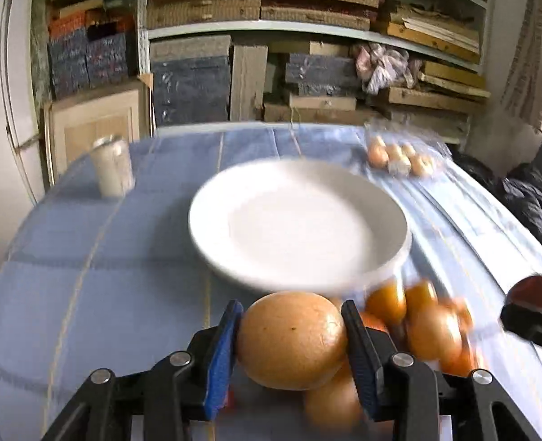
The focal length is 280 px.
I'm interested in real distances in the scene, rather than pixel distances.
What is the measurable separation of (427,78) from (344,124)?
521mm

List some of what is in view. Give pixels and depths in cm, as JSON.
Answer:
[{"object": "pale orange fruit", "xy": [291, 340], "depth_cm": 8.8}, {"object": "whitish jar", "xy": [112, 172], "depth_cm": 36.9}, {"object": "table", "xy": [103, 254], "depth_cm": 28.9}, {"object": "white plate", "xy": [298, 223], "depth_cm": 33.6}]

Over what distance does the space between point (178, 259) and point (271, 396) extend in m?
0.175

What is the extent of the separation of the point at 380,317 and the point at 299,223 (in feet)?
0.522

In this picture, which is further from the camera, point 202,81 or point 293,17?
point 202,81

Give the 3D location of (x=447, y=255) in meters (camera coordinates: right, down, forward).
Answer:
(0.224, 0.042, 0.298)

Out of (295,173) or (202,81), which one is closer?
(295,173)

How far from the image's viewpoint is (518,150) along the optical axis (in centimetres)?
102.8

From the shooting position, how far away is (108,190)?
381mm

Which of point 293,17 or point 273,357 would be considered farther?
point 293,17

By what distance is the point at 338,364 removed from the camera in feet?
0.298

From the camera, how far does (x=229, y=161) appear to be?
0.484 metres

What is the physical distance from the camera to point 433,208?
0.383 metres

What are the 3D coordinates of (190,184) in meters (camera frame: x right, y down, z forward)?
(-0.127, -0.057, 0.420)

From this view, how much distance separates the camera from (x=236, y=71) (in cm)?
118.4

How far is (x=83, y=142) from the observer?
1099 millimetres

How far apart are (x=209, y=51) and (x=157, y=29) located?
0.288 meters

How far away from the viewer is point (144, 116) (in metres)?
1.140
